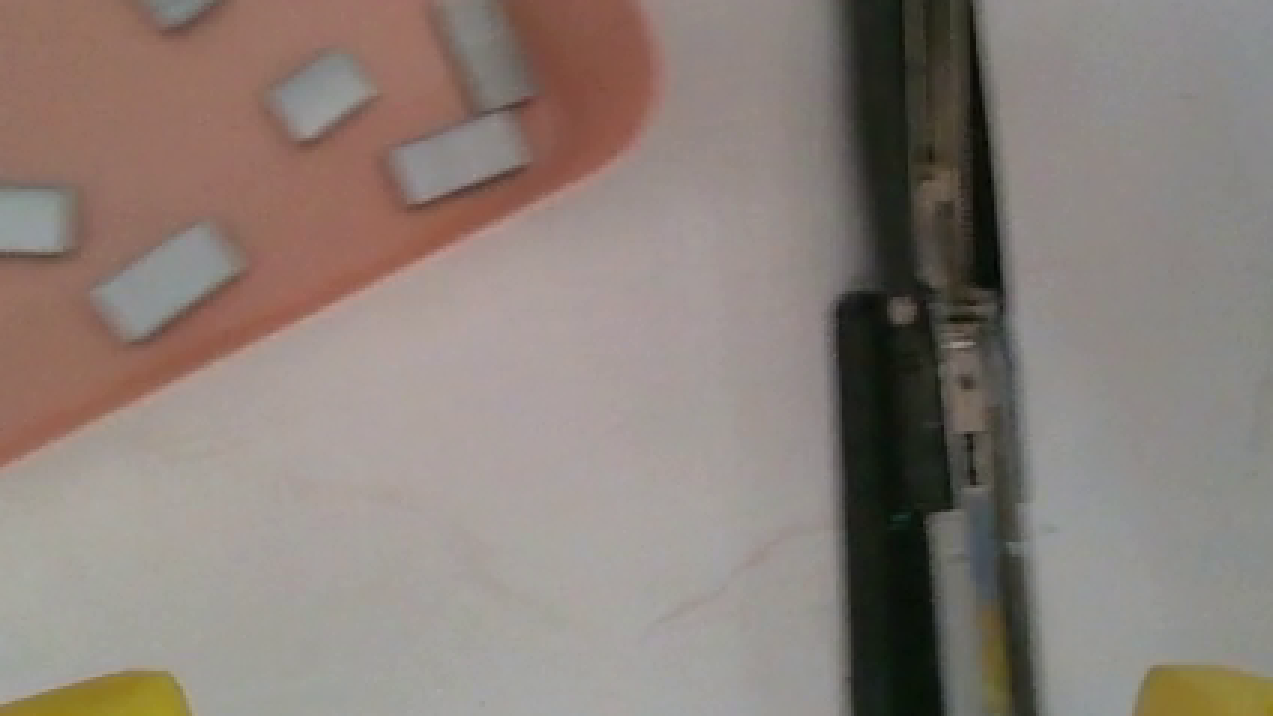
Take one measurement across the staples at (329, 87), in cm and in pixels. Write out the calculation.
Actual span ≈ 1.9 cm
Edges: (283, 121), (361, 66)
Span in the image = √((361 − 283)² + (121 − 66)²) = 95 px
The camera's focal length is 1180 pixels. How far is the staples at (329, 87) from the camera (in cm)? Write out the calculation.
Distance = focal length × actual span ÷ span in the image = 1180 × 1.9 ÷ 95 = 23.6 cm
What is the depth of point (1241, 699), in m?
0.082
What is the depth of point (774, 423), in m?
0.255
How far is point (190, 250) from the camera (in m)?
0.217
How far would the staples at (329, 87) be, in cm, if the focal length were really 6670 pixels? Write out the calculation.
Distance = focal length × actual span ÷ span in the image = 6670 × 1.9 ÷ 95 = 133.4 cm
